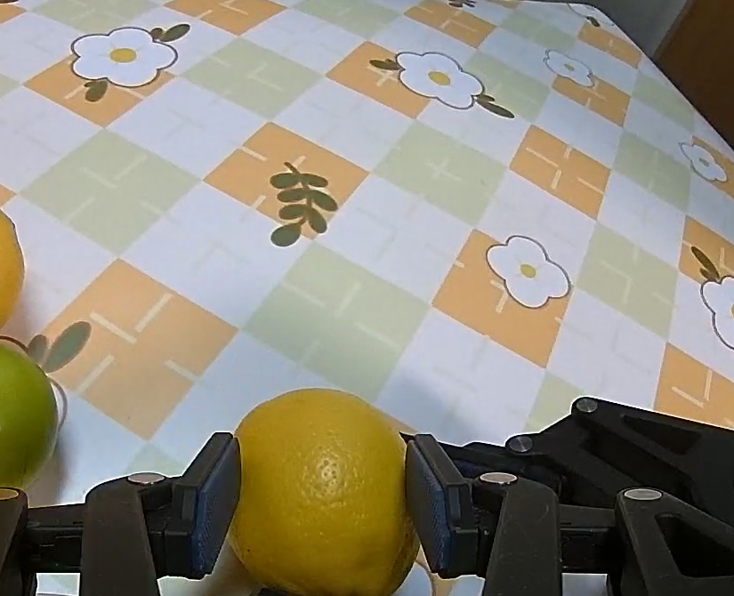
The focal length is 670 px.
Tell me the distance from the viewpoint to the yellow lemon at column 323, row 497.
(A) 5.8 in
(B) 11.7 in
(A) 5.8 in

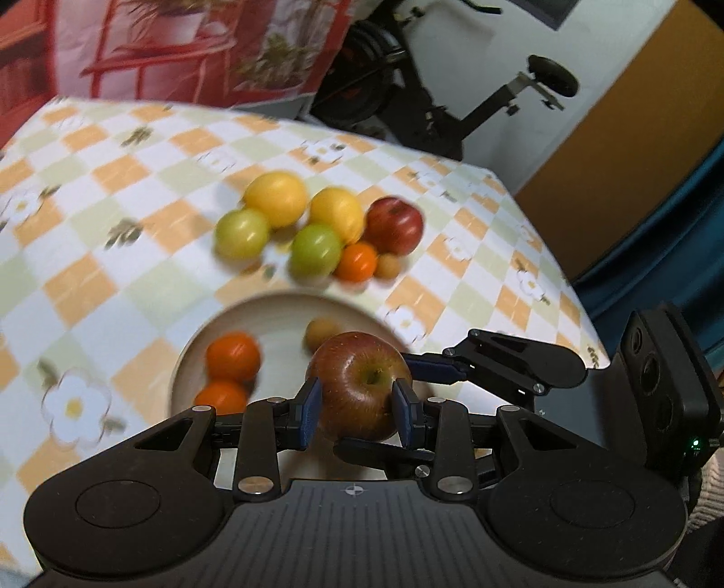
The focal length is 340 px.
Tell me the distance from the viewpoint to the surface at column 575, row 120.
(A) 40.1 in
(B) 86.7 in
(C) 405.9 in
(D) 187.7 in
(A) 40.1 in

